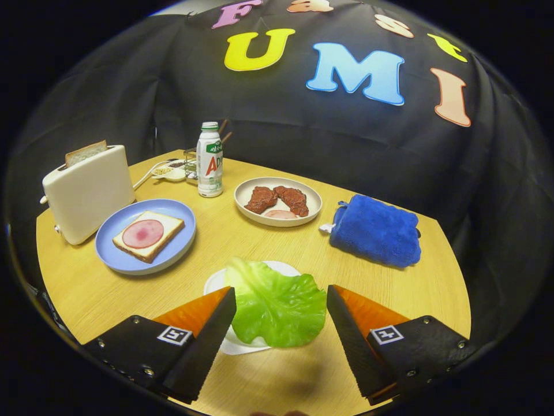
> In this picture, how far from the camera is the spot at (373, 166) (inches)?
roughly 22.0 in
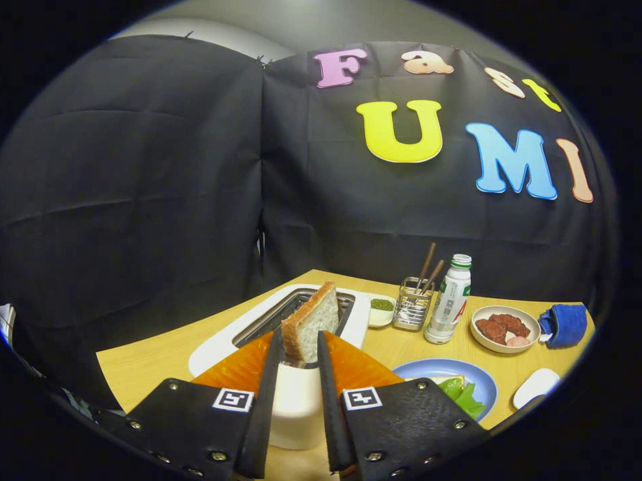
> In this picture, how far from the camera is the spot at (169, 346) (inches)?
roughly 12.1 in
